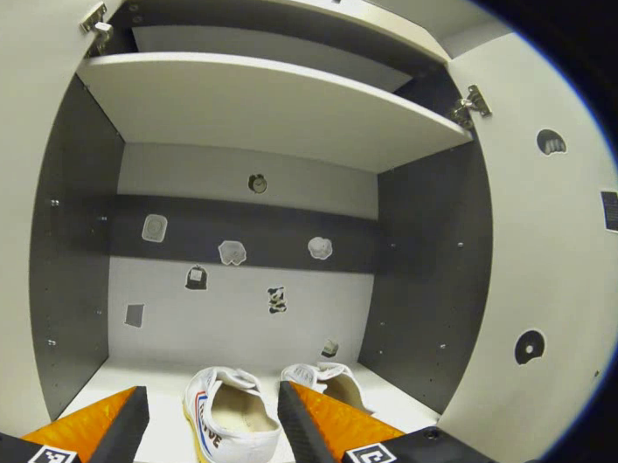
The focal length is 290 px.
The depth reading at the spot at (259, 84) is 11 inches.
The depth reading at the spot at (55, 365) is 7 inches.
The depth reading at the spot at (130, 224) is 15 inches.
